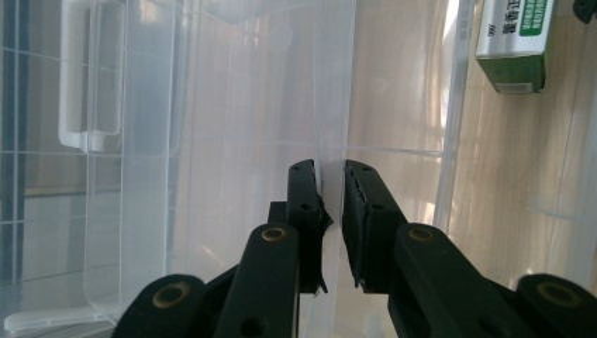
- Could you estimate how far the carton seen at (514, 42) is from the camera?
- Approx. 14.0 cm
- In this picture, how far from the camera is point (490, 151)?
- Approx. 22.9 cm
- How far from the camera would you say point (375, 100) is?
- Approx. 28.4 cm
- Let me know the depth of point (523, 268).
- Approx. 21.9 cm
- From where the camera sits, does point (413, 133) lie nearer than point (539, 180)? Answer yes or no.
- No
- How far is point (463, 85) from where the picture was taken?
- Approx. 23.9 cm
